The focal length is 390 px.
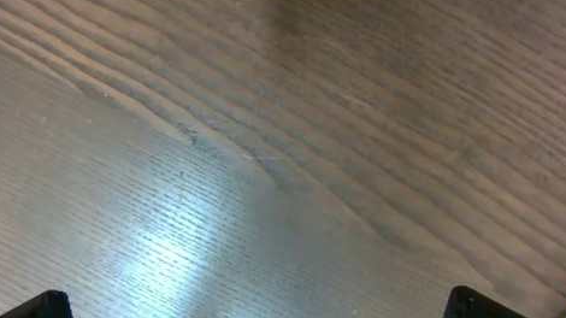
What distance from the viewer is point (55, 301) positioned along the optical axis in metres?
0.084

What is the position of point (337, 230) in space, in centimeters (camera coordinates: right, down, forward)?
(3.5, 4.7, 25.9)

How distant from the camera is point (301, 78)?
9.45 inches

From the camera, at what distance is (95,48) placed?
23.4 cm

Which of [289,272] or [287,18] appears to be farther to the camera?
[289,272]

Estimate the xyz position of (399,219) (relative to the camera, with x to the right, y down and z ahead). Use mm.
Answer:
(74, 39, 258)

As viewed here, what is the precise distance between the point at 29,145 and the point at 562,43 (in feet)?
1.089

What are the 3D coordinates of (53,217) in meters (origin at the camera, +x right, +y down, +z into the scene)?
(-0.157, 0.040, 0.253)

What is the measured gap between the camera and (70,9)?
229 millimetres

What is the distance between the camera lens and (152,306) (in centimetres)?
26.7

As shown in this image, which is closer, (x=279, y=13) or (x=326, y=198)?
(x=279, y=13)

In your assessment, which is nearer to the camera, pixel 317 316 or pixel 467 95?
pixel 467 95

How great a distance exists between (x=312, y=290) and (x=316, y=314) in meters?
0.019

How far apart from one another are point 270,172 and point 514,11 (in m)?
0.168

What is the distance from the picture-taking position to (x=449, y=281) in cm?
26.7

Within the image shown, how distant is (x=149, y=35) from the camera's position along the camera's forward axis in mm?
233

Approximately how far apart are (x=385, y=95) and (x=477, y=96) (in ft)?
0.177

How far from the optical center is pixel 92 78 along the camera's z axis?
0.778 ft

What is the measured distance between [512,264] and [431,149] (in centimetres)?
9.6

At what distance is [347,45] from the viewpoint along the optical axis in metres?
0.237

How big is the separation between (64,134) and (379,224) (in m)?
0.213
